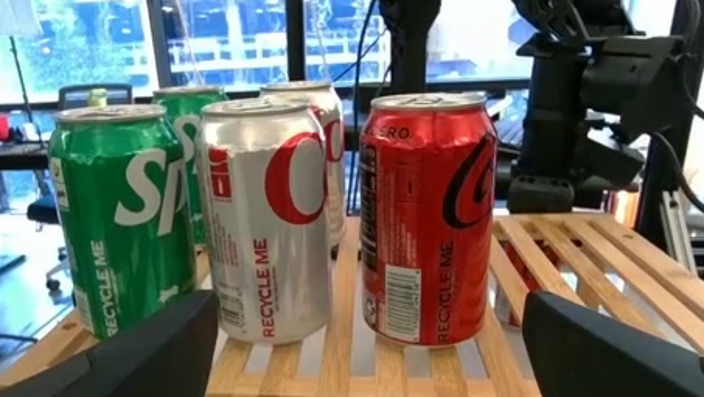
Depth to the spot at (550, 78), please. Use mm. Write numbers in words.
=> Five hundred eight millimetres
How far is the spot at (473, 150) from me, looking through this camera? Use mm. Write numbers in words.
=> Two hundred twenty-seven millimetres
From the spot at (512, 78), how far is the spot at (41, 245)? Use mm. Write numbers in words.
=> Three thousand one hundred fifteen millimetres
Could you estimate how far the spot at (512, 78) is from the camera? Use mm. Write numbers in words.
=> Two thousand seven hundred eighty-seven millimetres
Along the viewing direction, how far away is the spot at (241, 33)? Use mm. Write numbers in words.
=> Three thousand three hundred ninety-three millimetres
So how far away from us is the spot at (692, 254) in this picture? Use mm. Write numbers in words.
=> Seven hundred forty-eight millimetres
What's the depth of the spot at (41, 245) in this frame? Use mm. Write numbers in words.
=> Three thousand two hundred eight millimetres
